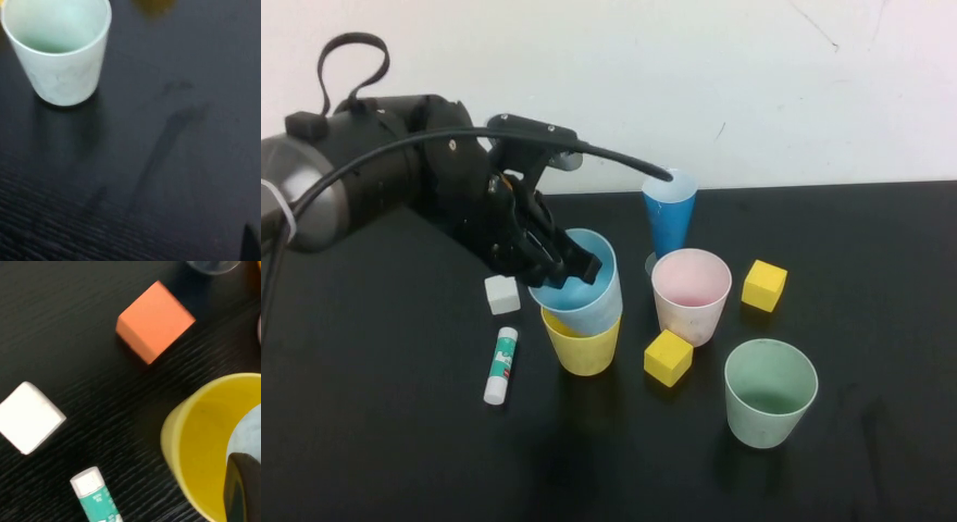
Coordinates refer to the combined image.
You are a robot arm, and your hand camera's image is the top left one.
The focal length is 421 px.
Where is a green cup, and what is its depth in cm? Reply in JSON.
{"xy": [57, 33], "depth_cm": 36.9}
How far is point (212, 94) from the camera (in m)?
0.382
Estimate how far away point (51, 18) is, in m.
0.354
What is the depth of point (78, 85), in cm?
34.1
